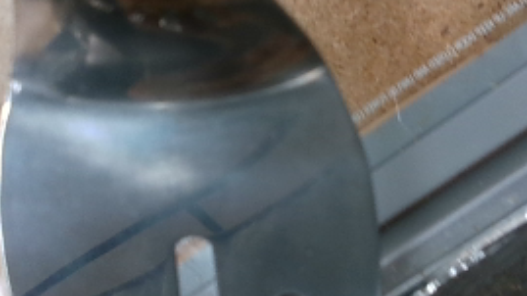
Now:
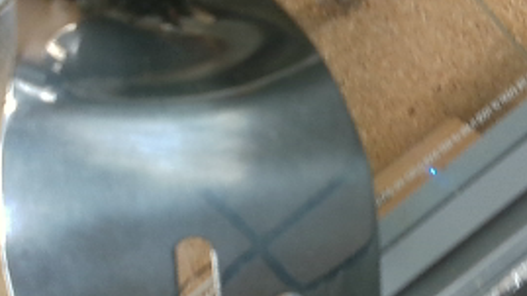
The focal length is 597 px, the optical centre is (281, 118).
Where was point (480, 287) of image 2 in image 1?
[514, 199]
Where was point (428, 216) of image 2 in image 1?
[453, 113]
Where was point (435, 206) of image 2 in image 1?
[464, 101]
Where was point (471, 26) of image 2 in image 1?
out of view
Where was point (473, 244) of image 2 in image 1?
[508, 150]
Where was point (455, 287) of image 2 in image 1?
[480, 198]
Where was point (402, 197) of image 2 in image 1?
[423, 87]
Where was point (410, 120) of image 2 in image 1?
[441, 40]
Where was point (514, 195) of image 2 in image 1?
out of view
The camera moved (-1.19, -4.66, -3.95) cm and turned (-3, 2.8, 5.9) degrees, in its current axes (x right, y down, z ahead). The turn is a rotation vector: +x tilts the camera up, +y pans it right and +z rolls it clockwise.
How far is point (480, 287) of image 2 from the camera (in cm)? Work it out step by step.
Same point in image 1: (514, 199)
Lens distortion: small
With the camera's turn undone = (514, 199) rotated by (3, -2.8, -5.9) degrees = (485, 144)
Disparity in y = 144 - 287 = -143 px
Pixels from centre = 144 - 118 = 26 px
Depth = (focal length * move down - pixels from centre * move ahead) / disparity = (597 * (-4.66) - 26 * (-3.95)) / (-143) = (-2782.02 - (-102.7)) / (-143) = -2679.32 / (-143) = 18.7 cm
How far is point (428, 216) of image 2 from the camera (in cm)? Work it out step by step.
Same point in image 1: (453, 113)
Lens distortion: small
With the camera's turn undone = (453, 113) rotated by (3, -2.8, -5.9) degrees = (419, 66)
Disparity in y = 66 - 216 = -150 px
Pixels from centre = 66 - 118 = -52 px
Depth = (focal length * move down - pixels from centre * move ahead) / disparity = (597 * (-4.66) - (-52) * (-3.95)) / (-150) = (-2782.02 - 205.4) / (-150) = -2987.42 / (-150) = 19.9 cm
